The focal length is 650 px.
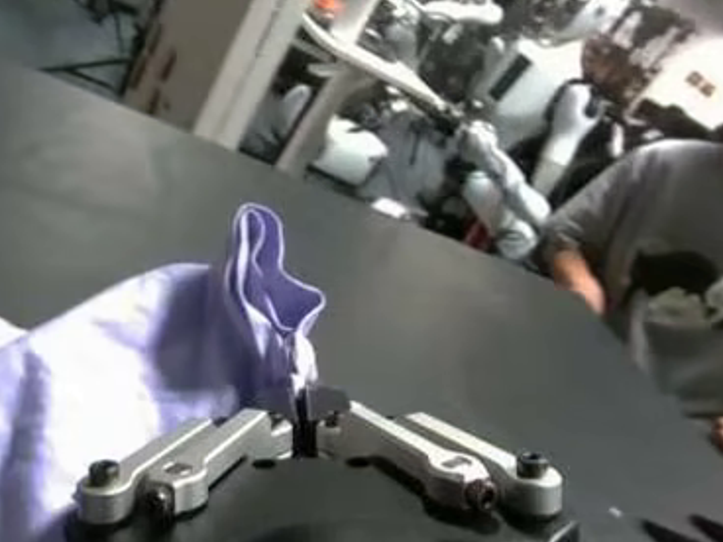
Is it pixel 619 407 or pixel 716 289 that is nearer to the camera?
pixel 619 407

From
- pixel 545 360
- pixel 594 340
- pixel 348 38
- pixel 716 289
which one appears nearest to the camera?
pixel 545 360

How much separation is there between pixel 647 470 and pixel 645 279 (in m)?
0.68

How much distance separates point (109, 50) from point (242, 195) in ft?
8.79

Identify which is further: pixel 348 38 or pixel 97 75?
pixel 97 75

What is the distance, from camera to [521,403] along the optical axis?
1.941ft

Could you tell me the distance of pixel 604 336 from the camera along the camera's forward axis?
870 millimetres

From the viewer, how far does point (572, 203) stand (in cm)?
137.0

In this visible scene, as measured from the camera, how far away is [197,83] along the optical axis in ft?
4.57

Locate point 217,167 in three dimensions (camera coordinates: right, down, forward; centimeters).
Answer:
(-13.7, -9.7, 59.4)

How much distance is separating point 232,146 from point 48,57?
1.51m

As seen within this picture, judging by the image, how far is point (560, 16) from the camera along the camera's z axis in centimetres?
205.6

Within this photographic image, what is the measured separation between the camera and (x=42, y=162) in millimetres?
439

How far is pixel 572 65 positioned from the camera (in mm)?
2049

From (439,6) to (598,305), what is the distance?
1.86m

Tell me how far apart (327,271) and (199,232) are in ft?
0.41

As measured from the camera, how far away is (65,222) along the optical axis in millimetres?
405

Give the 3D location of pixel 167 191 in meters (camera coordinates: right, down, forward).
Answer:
(-0.160, -0.065, 0.513)

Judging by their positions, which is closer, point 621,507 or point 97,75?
point 621,507

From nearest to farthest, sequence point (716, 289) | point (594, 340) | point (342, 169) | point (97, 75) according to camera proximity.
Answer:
1. point (594, 340)
2. point (716, 289)
3. point (97, 75)
4. point (342, 169)

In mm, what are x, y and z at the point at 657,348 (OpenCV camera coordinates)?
(520, 136, 1237)

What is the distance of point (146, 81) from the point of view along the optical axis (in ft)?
5.79

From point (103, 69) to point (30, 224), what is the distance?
2465 millimetres
